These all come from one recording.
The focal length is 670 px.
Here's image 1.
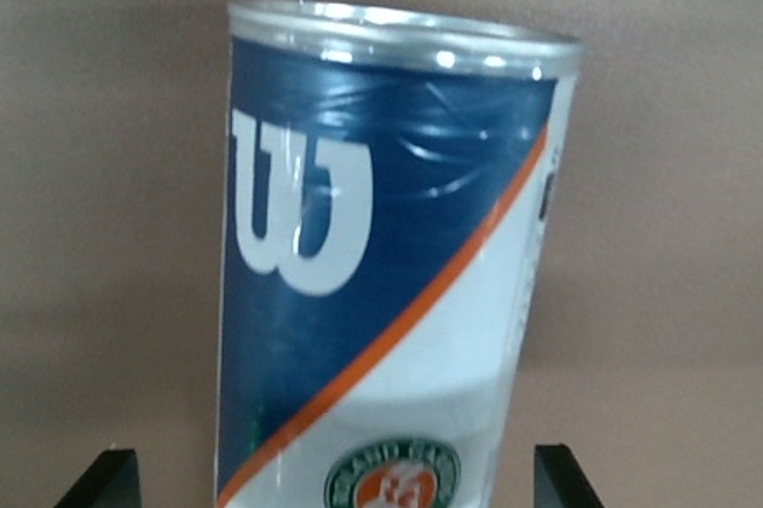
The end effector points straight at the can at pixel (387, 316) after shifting 0.5 inches right and 1.8 inches up.
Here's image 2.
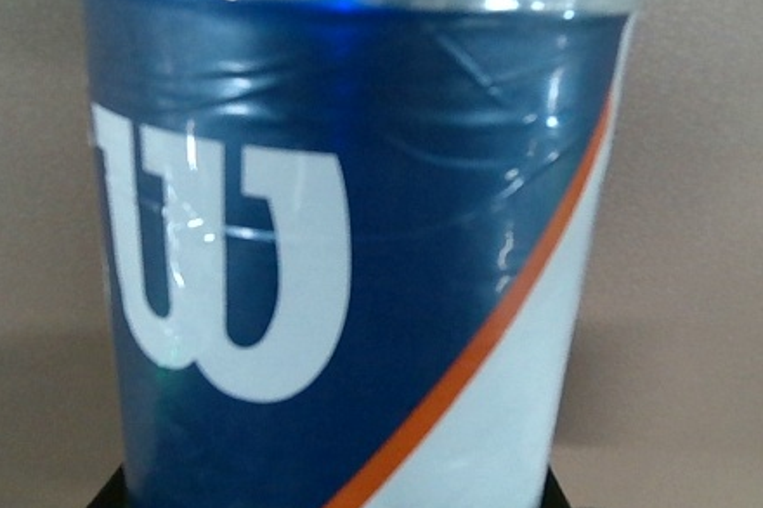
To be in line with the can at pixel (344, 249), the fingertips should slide 0.2 inches right.
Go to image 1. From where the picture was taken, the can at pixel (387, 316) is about 4.9 inches away.
